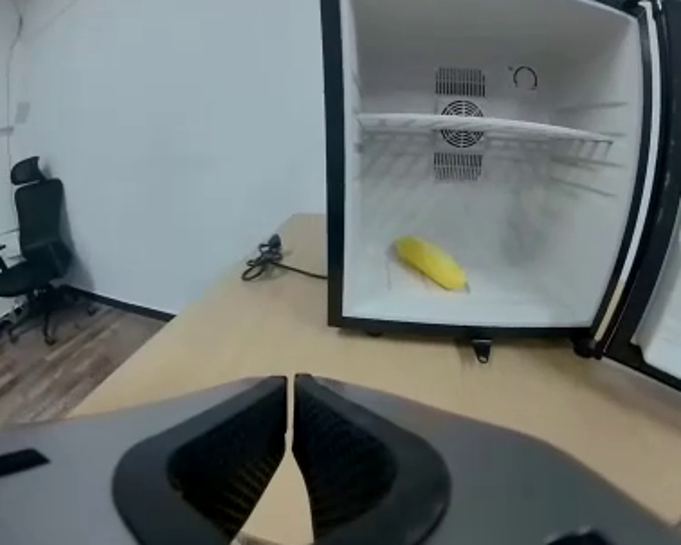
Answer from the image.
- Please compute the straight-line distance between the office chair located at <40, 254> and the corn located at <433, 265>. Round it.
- Approximately 220 cm.
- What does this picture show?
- My gripper is in front of an open mini fridge on a light wooden table, with a yellow object inside the fridge.
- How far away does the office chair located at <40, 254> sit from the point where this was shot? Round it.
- Approximately 114 cm.
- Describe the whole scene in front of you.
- A small black fridge with a white interior stands open on a light wooden table, holding a wire shelf and an elongated yellow item. A black cord lies on the table beside the fridge, and a dark office chair stands on a wood-look floor near a pale wall in the background. My gripper's dark fingers are at the bottom of the view.
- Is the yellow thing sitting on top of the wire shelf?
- No, it's on the fridge floor, below the shelf.
